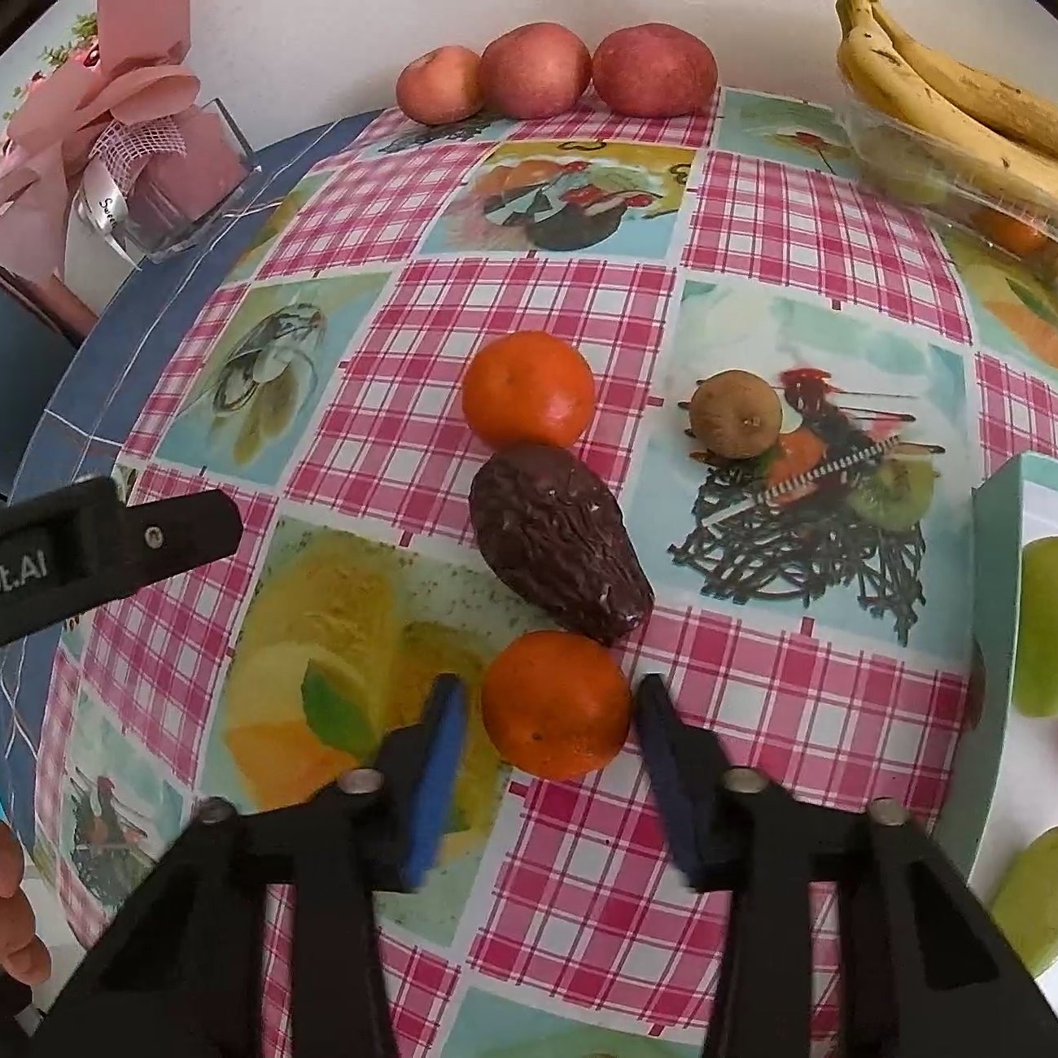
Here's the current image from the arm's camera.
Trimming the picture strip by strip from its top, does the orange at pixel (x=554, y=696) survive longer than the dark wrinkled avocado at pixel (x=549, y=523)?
yes
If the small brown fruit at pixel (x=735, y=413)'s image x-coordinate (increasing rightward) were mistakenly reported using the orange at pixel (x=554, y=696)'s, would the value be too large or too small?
too small
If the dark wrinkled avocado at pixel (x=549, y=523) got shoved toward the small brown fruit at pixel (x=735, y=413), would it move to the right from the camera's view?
yes
